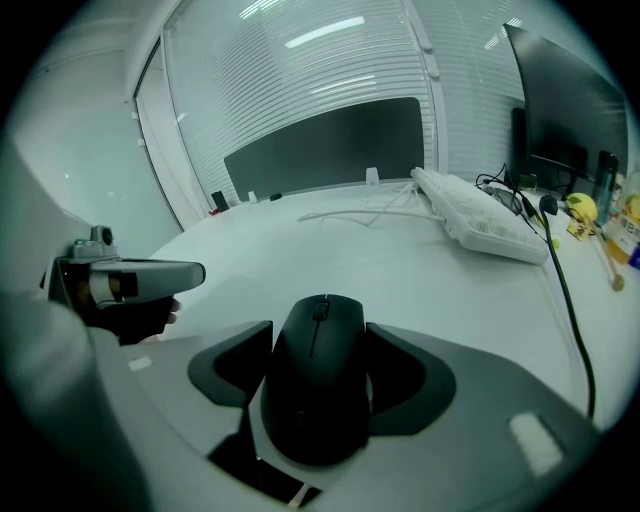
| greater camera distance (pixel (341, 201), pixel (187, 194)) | Pixel (187, 194) |
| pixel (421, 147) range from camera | 0.33 meters |
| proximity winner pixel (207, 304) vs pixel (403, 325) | Pixel (403, 325) |
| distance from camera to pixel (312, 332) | 0.10 meters |
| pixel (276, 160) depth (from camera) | 0.50 meters |
